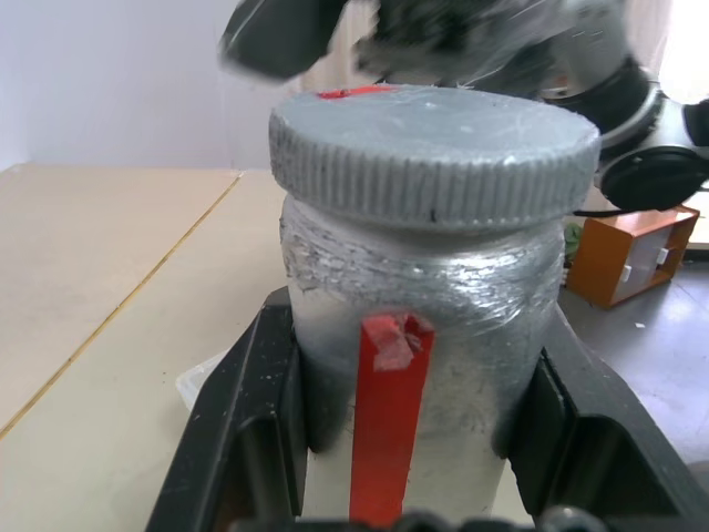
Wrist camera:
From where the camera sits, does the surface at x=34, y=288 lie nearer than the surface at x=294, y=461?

No

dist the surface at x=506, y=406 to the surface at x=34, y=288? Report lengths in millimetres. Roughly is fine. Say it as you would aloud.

Four hundred fifty-nine millimetres

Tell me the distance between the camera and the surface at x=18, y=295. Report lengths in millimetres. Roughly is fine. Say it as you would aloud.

Three hundred eighty-seven millimetres

